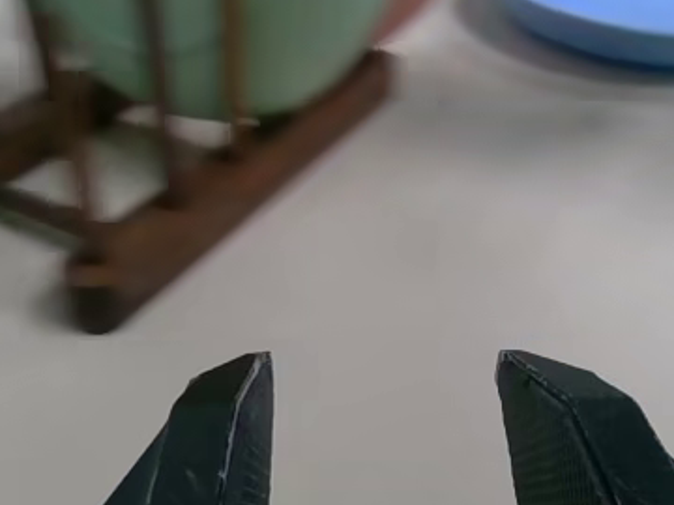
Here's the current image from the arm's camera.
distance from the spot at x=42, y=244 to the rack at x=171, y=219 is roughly 53mm
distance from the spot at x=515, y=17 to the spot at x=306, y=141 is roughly 220mm
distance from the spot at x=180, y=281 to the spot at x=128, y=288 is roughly 27mm
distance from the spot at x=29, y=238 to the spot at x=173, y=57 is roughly 86mm
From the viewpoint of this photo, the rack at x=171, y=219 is 251mm away.
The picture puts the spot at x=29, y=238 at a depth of 269mm.
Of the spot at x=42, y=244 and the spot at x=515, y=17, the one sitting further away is the spot at x=515, y=17.
